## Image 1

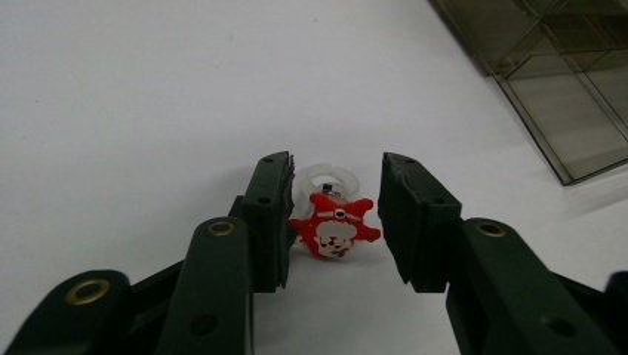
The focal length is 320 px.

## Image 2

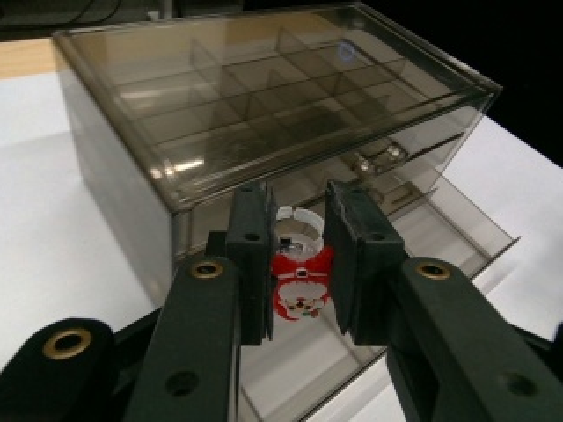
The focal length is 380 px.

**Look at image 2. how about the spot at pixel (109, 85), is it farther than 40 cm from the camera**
no

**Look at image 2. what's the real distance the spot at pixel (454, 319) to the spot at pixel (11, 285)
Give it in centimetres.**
around 22.7 cm

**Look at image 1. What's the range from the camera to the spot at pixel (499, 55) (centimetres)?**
around 17.1 cm

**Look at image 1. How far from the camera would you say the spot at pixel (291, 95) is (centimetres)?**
around 14.1 cm

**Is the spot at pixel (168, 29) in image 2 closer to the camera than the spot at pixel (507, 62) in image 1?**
no

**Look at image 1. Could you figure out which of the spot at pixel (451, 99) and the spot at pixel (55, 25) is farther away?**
the spot at pixel (451, 99)

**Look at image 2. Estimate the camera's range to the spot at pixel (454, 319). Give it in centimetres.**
around 6.1 cm

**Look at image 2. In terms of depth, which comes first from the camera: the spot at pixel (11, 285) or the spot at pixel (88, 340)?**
the spot at pixel (88, 340)

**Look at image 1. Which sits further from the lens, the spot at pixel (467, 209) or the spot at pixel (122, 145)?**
the spot at pixel (467, 209)

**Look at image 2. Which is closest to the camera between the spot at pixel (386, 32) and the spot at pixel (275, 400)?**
the spot at pixel (275, 400)

